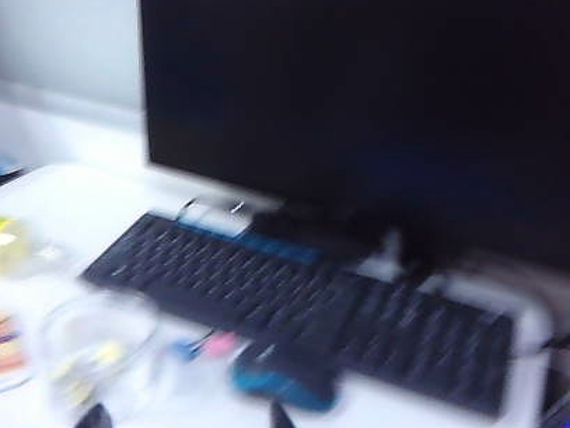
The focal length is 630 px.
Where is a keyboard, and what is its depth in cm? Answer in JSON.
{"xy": [439, 347], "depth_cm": 59.5}
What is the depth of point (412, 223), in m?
0.657
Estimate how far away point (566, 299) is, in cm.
70.9
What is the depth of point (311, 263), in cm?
70.3
